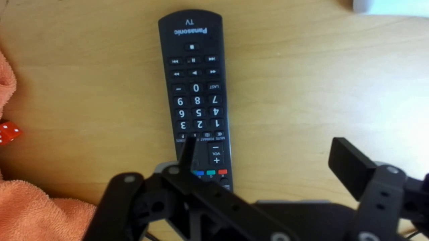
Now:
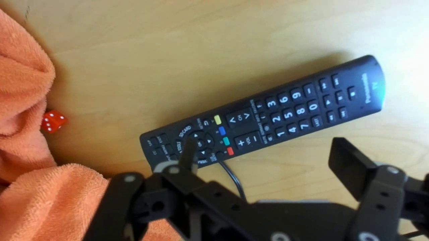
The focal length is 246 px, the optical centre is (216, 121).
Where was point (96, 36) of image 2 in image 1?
[64, 57]
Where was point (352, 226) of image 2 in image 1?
on the gripper
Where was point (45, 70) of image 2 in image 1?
[5, 82]
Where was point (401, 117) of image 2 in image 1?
hidden
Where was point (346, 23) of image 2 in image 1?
[302, 83]
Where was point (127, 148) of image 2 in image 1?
[81, 169]
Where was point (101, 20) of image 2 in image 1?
[72, 44]
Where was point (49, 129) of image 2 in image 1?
[0, 140]
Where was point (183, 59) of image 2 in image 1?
[149, 92]
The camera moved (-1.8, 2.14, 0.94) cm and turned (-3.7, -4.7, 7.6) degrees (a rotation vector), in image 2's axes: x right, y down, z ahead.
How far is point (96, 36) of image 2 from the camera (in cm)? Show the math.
In image 1: (64, 57)
Lens distortion: small
Without the rotation = (64, 57) rotated by (3.7, 4.7, -7.6) degrees = (81, 62)
Shift in y = 62 − 36 = 26 px
Pixels from centre = 62 − 121 = -59 px
Depth = (focal length × move down − pixels from centre × move ahead) ÷ shift = (246 × 2.14 − (-59) × 0.94) ÷ 26 = (526.44 − (-55.46)) ÷ 26 = 581.9 ÷ 26 = 22.4 cm
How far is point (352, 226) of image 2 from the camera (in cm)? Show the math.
In image 1: it moves with the camera, so can't triangulate
Depth ≈ 7.3 cm
